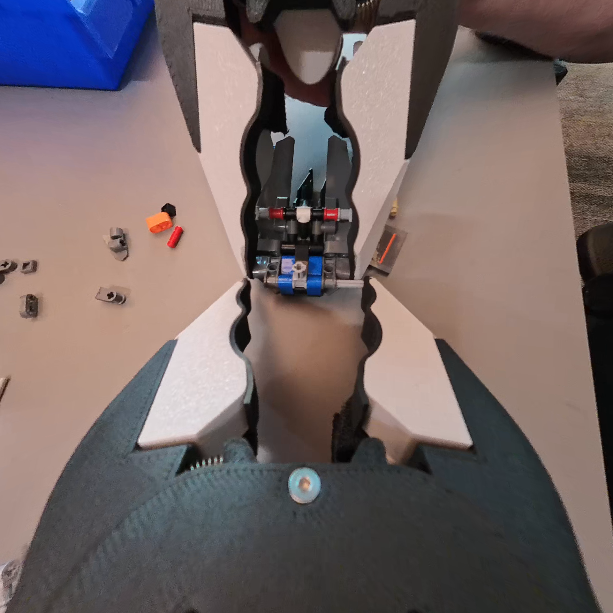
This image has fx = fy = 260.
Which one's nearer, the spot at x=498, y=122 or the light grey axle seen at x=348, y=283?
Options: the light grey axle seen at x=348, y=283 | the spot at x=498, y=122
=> the light grey axle seen at x=348, y=283
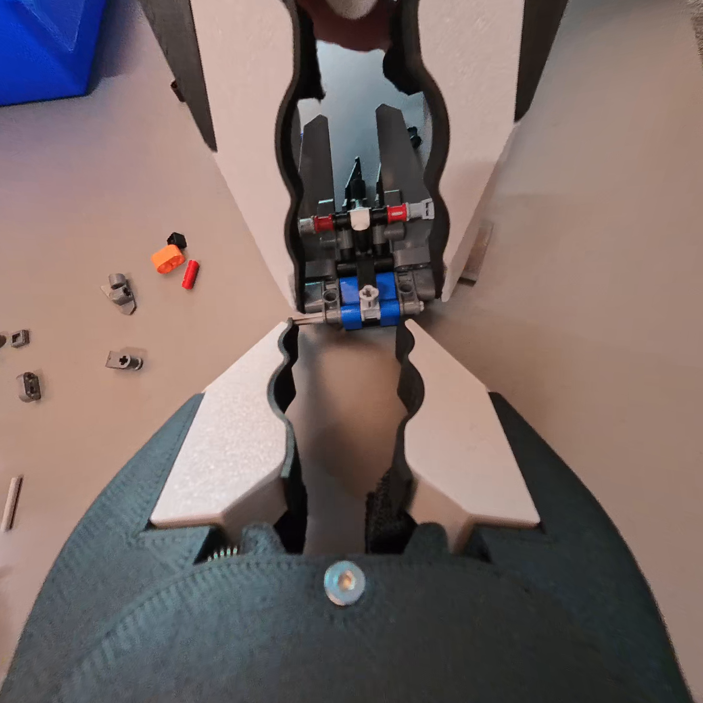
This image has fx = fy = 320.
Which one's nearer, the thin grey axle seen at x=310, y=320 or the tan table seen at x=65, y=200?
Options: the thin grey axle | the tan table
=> the thin grey axle
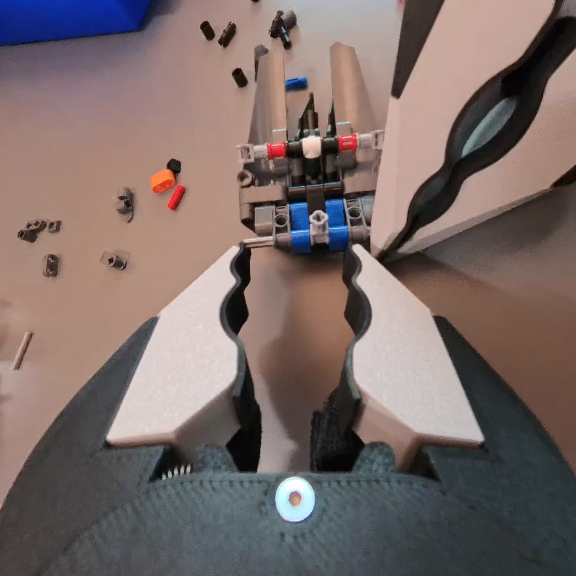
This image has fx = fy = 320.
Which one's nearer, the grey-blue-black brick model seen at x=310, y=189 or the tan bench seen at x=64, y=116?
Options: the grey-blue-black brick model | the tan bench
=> the grey-blue-black brick model
